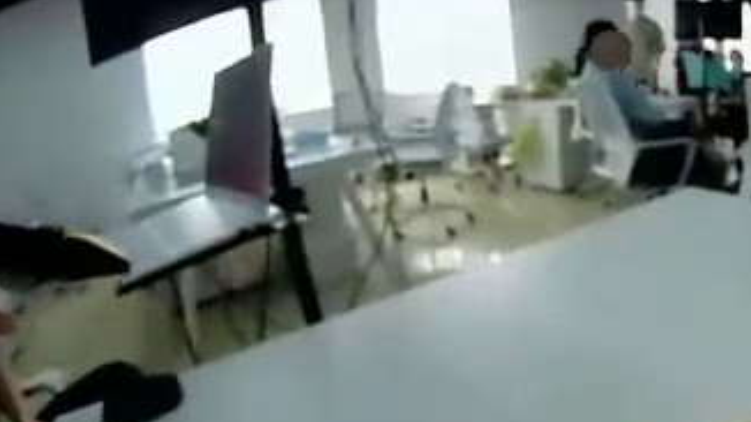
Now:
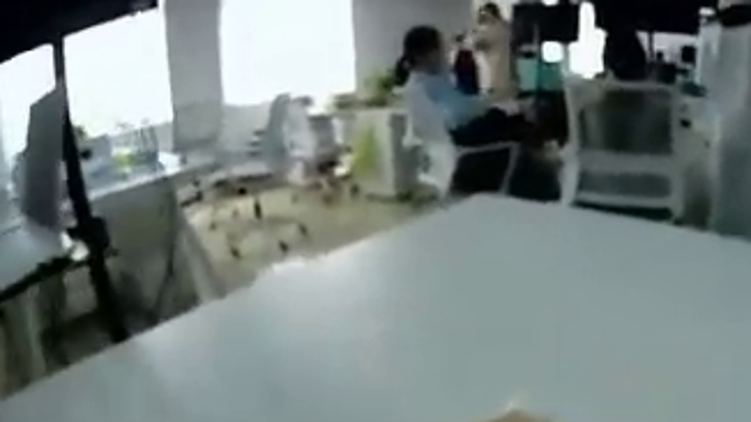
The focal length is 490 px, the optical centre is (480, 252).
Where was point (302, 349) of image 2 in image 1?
[560, 331]
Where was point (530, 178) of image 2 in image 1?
[705, 176]
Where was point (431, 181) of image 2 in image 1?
[606, 173]
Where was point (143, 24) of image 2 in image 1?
[302, 11]
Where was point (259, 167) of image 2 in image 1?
[427, 153]
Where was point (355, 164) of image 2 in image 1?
[517, 155]
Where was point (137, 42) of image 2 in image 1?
[298, 28]
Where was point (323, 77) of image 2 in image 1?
[480, 68]
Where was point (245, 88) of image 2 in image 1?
[401, 78]
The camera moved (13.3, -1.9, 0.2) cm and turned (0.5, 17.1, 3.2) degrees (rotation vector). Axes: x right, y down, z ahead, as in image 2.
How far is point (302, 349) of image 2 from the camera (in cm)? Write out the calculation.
Match in image 1: (560, 331)
Lens distortion: too large to triangulate
Depth ≈ 51.0 cm
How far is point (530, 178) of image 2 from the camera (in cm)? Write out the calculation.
Match in image 1: (705, 176)
Lens distortion: too large to triangulate
Depth ≈ 245.6 cm
